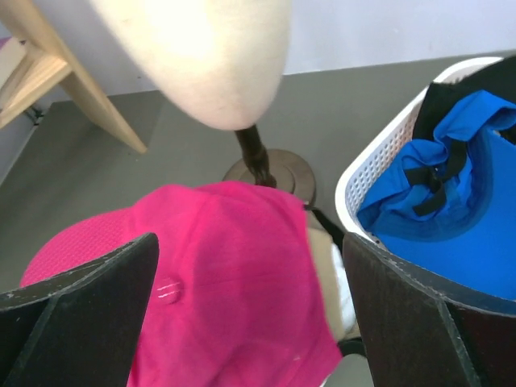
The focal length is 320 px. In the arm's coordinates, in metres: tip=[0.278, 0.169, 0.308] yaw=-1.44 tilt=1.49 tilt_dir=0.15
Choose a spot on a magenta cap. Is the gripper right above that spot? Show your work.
Magenta cap: pixel (226, 282)
Spot straight below the gripper: (273, 279)
Offset right in the picture ≈ -0.026 m
Offset up in the picture ≈ -0.004 m
Picture right, in the arm's axes = (cos(yaw), sin(yaw)) = (cos(-1.44), sin(-1.44)) = (0.130, -0.991)
Picture up, in the arm's axes = (-sin(yaw), cos(yaw)) = (0.991, 0.130)
Move = offset right * picture right + offset up * picture up = -0.026 * (0.130, -0.991) + (-0.004) * (0.991, 0.130) = (-0.007, 0.025) m
Goal = tip + move = (0.278, 0.169) + (-0.007, 0.025) = (0.271, 0.194) m
Distance to move = sqrt((-0.007)^2 + 0.025^2) = 0.026 m
Lined up (within 0.02 m)? 0.026 >= 0.02, so no
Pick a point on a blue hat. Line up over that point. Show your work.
Blue hat: pixel (451, 218)
Spot straight below the gripper: (273, 279)
Offset right in the picture ≈ 0.185 m
Offset up in the picture ≈ 0.123 m
Picture right, in the arm's axes = (cos(yaw), sin(yaw)) = (cos(-1.44), sin(-1.44)) = (0.130, -0.991)
Picture up, in the arm's axes = (-sin(yaw), cos(yaw)) = (0.991, 0.130)
Move = offset right * picture right + offset up * picture up = 0.185 * (0.130, -0.991) + 0.123 * (0.991, 0.130) = (0.146, -0.167) m
Goal = tip + move = (0.278, 0.169) + (0.146, -0.167) = (0.424, 0.002) m
Distance to move = sqrt(0.146^2 + (-0.167)^2) = 0.222 m
Lined up before moving (within 0.02 m)? 0.222 >= 0.02, so no
